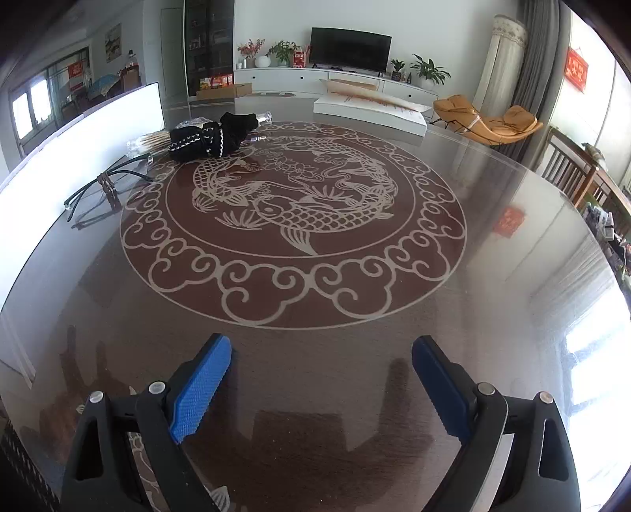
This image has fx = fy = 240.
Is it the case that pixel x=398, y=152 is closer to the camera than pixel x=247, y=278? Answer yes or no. no
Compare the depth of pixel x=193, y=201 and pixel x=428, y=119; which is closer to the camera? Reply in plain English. Pixel x=193, y=201, by the look of it.
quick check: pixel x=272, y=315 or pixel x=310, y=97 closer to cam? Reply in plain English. Pixel x=272, y=315, by the look of it.
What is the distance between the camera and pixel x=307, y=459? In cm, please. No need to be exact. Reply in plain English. Depth: 9 centimeters.
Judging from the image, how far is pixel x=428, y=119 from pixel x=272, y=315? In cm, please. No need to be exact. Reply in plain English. It's about 291 centimeters.
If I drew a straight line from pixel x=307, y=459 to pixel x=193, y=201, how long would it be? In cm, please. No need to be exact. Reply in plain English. I'd say 21 centimeters.
